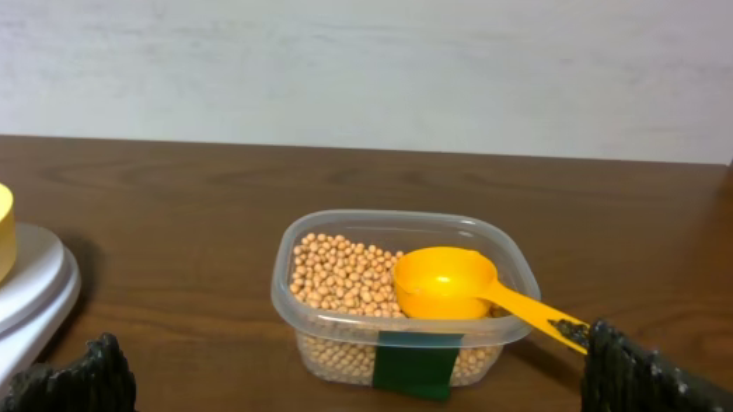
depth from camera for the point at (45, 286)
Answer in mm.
Approx. 293 mm
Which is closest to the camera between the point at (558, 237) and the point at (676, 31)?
The point at (558, 237)
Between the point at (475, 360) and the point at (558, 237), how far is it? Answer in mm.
Approx. 240 mm
